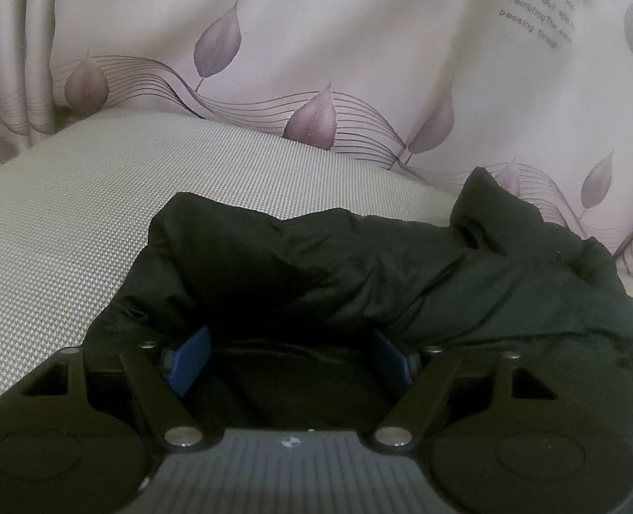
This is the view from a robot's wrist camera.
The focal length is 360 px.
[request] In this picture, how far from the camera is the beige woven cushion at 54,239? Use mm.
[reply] 174 millimeters
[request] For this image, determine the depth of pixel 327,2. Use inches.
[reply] 11.8 inches
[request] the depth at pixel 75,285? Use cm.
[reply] 15.7 centimeters
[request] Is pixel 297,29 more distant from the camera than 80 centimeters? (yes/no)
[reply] no
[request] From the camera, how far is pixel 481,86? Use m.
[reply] 0.306 meters
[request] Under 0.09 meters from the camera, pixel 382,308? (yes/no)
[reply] no
